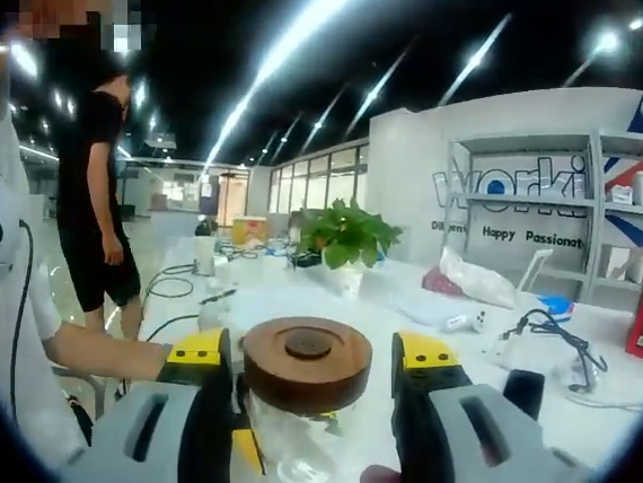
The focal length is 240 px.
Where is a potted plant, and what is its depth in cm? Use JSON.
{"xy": [350, 235], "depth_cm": 79.2}
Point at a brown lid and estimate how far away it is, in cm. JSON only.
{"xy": [307, 365], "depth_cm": 10.5}
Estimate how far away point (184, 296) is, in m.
0.542
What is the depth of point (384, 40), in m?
2.047
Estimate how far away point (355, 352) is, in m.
0.119
